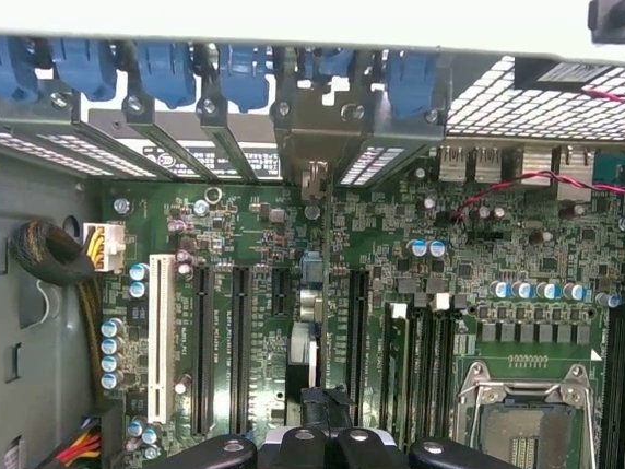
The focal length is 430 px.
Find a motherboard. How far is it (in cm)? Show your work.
Pixel: (456, 316)
Edge pixels: (104, 305), (607, 331)
Apparent span = sqrt((607 - 104)^2 + (331 - 305)^2) = 504 px
Actual span: about 27.2 cm
Distance = focal length * actual span / apparent span = 430 * 27.2 / 504 = 23.2 cm
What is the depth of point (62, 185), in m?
0.197
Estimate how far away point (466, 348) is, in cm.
23.2
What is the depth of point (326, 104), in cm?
11.5
